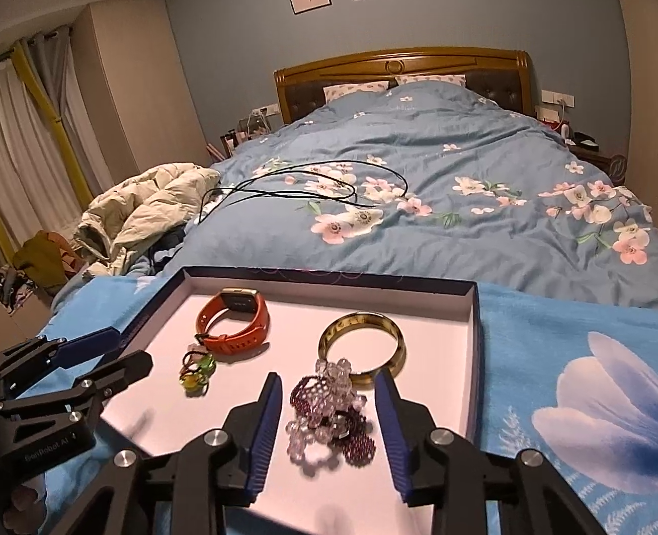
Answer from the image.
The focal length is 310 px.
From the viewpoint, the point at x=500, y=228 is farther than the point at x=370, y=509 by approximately 389 millimetres.
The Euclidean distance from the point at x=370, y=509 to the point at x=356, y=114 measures 1618 millimetres.
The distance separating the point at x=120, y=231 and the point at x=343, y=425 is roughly 816 millimetres.
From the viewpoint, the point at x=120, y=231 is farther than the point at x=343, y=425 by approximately 540 millimetres.
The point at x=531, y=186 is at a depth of 649 millimetres.
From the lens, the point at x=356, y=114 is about 1452 millimetres away.
